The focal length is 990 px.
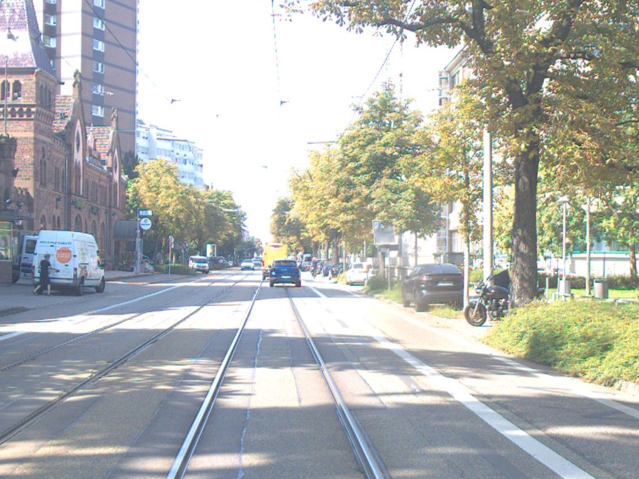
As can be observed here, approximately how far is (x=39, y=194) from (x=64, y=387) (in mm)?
50668

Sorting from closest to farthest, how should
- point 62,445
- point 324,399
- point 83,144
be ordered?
point 62,445
point 324,399
point 83,144

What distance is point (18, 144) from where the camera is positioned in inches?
2204

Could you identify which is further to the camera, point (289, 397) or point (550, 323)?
point (550, 323)

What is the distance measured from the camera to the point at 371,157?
50.0m

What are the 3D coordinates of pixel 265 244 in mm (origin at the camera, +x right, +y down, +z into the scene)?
(-4120, 359, 74667)

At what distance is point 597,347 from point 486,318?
9.61m

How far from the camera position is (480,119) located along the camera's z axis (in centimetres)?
2491

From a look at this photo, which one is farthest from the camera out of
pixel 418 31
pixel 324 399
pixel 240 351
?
pixel 418 31

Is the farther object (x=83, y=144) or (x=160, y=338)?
(x=83, y=144)

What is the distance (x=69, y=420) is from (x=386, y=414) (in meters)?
3.03

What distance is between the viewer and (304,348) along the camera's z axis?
55.2 ft

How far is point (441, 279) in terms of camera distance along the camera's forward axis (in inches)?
1300

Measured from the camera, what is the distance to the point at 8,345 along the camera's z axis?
1676 centimetres

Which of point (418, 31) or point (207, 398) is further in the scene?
point (418, 31)

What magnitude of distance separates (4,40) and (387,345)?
48559 mm

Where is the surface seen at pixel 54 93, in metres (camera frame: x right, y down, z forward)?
(-16.81, -8.81, 62.28)

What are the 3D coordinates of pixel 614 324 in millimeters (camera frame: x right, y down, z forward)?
(4614, 1264, 15487)

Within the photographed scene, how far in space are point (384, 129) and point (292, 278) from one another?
9.40 metres

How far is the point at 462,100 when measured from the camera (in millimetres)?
26208

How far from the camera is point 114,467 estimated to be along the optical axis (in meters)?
6.94

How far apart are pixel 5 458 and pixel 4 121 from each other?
54945mm

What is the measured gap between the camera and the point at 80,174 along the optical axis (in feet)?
234
